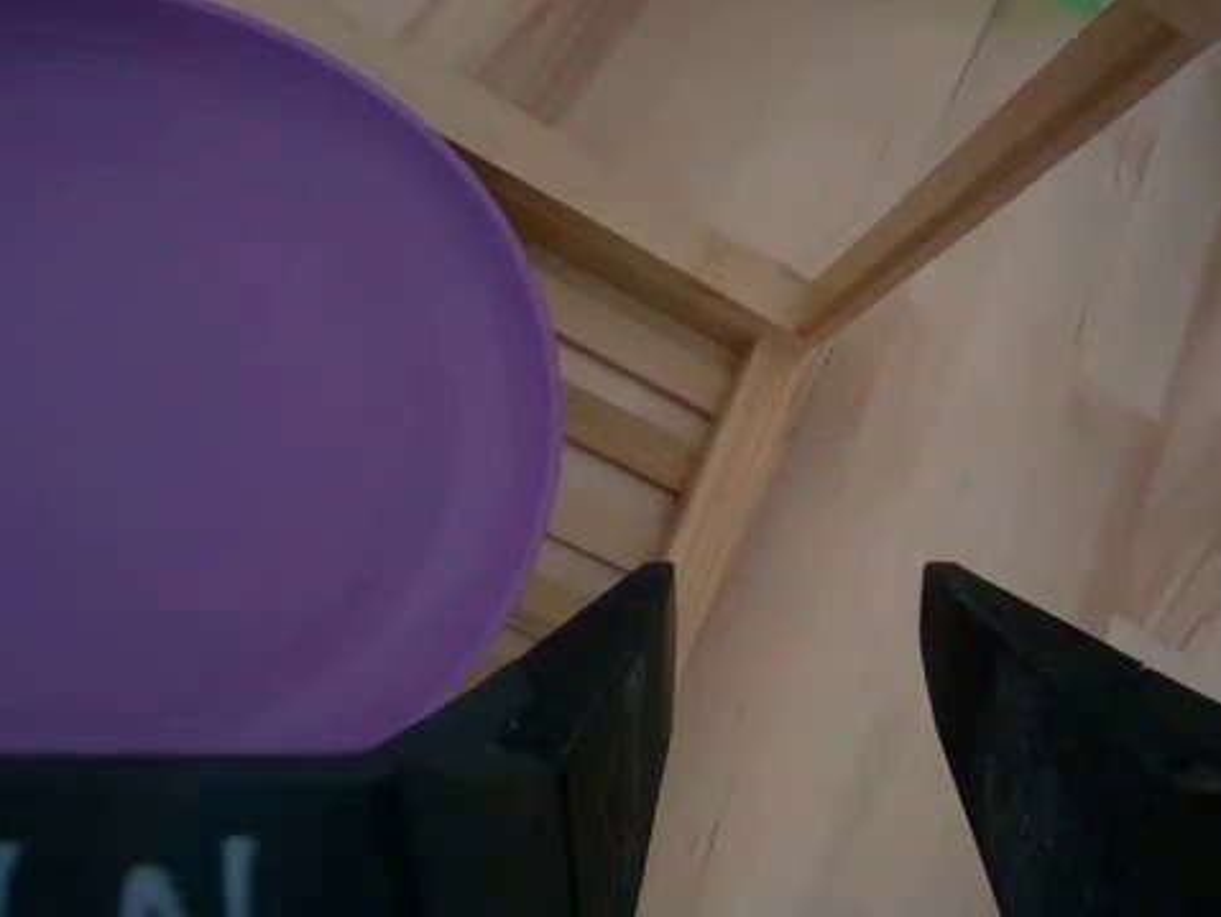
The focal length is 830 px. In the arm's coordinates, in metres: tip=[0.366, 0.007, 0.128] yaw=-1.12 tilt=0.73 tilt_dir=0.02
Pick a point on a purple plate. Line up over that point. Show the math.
Purple plate: pixel (195, 381)
Where the gripper would land: (601, 671)
Offset right in the picture ≈ -0.106 m
Offset up in the picture ≈ 0.063 m
Picture right, in the arm's axes = (cos(yaw), sin(yaw)) = (cos(-1.12), sin(-1.12)) = (0.436, -0.900)
Picture up, in the arm's axes = (-sin(yaw), cos(yaw)) = (0.900, 0.436)
Move = offset right · picture right + offset up · picture up = -0.106 · (0.436, -0.900) + 0.063 · (0.900, 0.436) = (0.010, 0.123) m
Goal = tip + move = (0.366, 0.007) + (0.010, 0.123) = (0.376, 0.130) m
Length of the move = √(0.010² + 0.123²) = 0.123 m
Lined up to begin with (within 0.02 m)? 0.123 ≥ 0.02, so no
